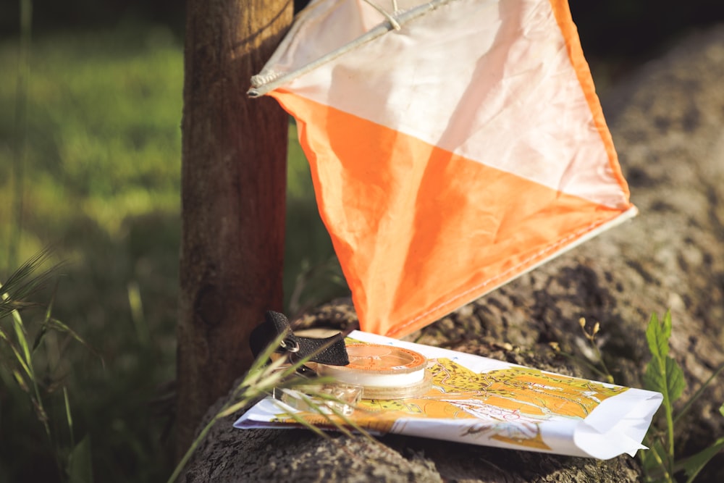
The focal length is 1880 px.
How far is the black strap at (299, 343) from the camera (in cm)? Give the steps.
Endpoints: (250, 334), (345, 342)
Actual size ~ 5.3 cm
Apparent size = sqrt((345 - 250)**2 + (342 - 334)**2) = 95 px
Distance from the camera = focal length * actual size / apparent size = 1880 * 5.3 / 95 = 104.9 cm
